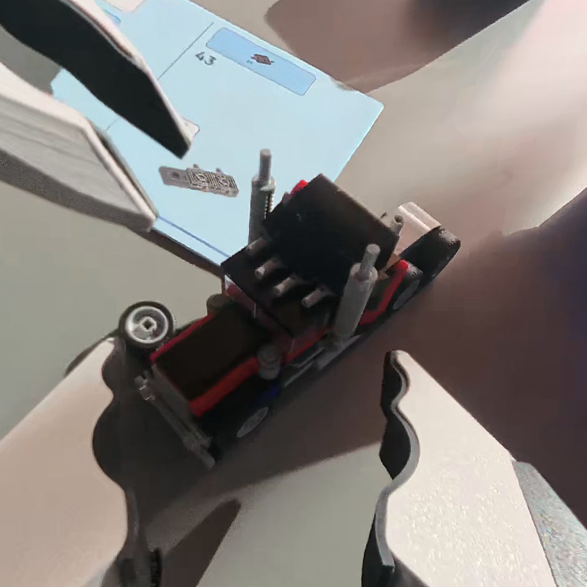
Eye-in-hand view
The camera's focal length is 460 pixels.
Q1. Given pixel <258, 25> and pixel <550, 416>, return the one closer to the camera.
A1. pixel <550, 416>

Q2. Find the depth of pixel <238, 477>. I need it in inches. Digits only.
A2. 5.8

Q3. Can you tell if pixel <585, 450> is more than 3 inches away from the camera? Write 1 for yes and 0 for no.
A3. 1

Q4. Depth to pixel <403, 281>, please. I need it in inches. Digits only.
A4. 6.9

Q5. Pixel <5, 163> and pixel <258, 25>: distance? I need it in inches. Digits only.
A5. 8.1

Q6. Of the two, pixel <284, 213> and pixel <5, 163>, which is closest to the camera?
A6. pixel <5, 163>

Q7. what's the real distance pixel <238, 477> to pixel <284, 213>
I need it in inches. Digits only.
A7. 3.4

